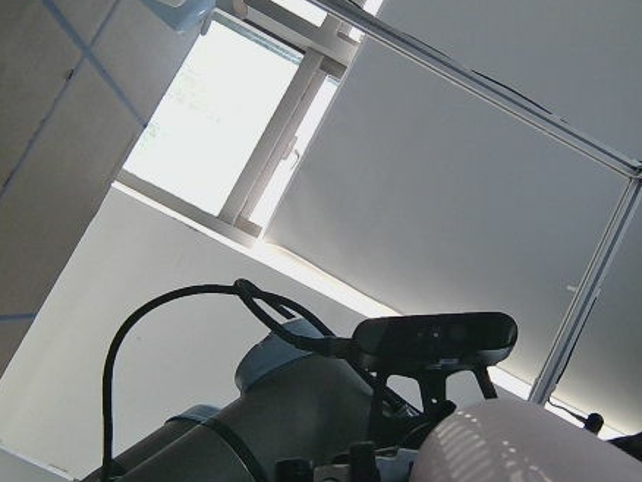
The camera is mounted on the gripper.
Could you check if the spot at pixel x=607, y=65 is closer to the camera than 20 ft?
Yes
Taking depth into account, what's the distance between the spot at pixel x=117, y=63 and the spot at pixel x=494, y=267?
6.1 ft
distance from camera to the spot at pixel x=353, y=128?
8.6 ft
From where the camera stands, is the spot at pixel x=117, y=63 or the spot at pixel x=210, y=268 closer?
The spot at pixel x=117, y=63
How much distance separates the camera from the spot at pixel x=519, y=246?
8.5 ft
